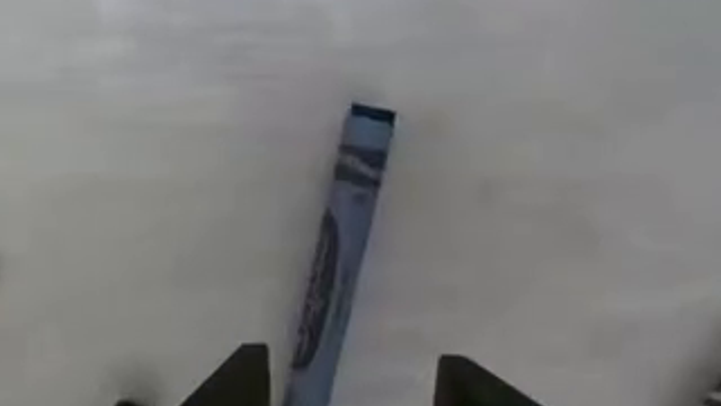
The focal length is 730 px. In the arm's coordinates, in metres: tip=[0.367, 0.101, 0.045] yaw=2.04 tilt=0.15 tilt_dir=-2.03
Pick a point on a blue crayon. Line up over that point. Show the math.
Blue crayon: pixel (321, 294)
Spot straight below the gripper: (355, 339)
Error right in the image: about -0.007 m
Error up in the image: about 0.009 m
Image right, in the arm's axes = (cos(yaw), sin(yaw)) = (cos(2.04), sin(2.04)) = (-0.452, 0.892)
Image up, in the arm's axes = (-sin(yaw), cos(yaw)) = (-0.892, -0.452)
Move = error right * image right + error up * image up = -0.007 * (-0.452, 0.892) + 0.009 * (-0.892, -0.452) = (-0.005, -0.010) m
New position = tip + move = (0.367, 0.101) + (-0.005, -0.010) = (0.362, 0.091) m
Length of the move = sqrt((-0.005)^2 + (-0.010)^2) = 0.011 m
Lined up before the move (within 0.02 m)? 0.011 < 0.02, so yes
